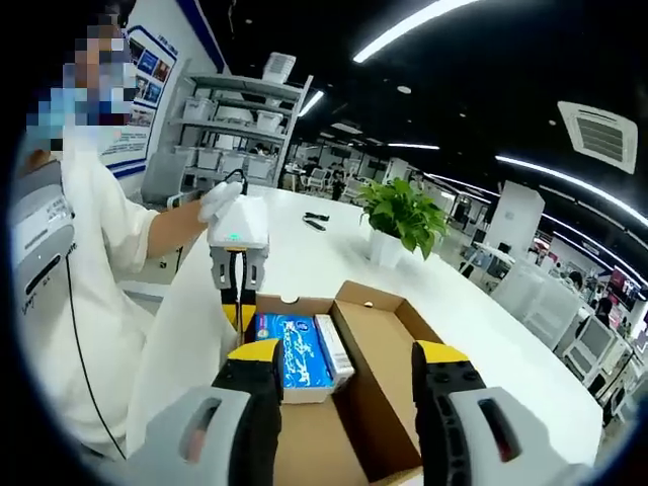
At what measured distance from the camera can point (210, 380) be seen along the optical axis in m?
0.212

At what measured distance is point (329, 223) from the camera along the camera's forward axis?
1.132 m

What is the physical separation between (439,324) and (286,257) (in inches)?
19.37

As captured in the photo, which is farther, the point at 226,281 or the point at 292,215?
the point at 292,215

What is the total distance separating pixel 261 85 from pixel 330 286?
2211mm

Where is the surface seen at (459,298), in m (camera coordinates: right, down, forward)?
(0.463, 0.202, 0.718)

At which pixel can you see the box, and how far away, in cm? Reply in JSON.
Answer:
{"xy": [380, 339], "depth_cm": 30.3}

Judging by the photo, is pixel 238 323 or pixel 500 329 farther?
pixel 500 329

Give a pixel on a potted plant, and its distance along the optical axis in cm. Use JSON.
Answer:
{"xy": [405, 215], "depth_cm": 68.9}

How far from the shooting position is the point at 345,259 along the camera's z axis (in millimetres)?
753

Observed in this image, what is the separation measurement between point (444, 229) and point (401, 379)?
0.565 meters

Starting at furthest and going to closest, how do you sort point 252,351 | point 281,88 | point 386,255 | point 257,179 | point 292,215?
point 257,179
point 281,88
point 292,215
point 386,255
point 252,351

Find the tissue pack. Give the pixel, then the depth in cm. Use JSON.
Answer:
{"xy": [294, 349], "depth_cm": 26.0}

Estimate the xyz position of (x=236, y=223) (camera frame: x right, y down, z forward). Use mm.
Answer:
(-108, -24, 204)

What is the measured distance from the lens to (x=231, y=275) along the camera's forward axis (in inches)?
10.24

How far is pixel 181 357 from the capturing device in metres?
0.219

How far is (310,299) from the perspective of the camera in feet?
1.076

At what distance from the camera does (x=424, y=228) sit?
26.84 inches

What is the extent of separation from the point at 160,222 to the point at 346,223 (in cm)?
102.9

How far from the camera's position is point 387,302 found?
0.401 meters
